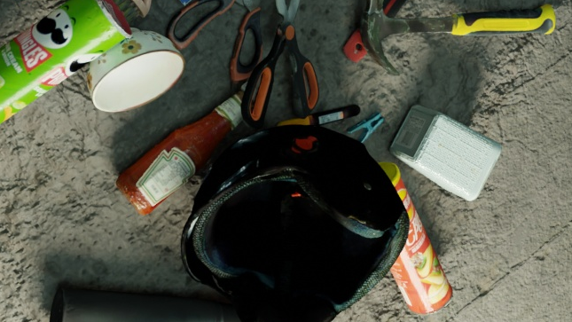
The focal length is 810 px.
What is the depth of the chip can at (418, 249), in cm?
112.0
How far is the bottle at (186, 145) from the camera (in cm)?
99.1
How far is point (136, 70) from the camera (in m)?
0.91
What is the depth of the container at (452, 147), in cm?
111.8
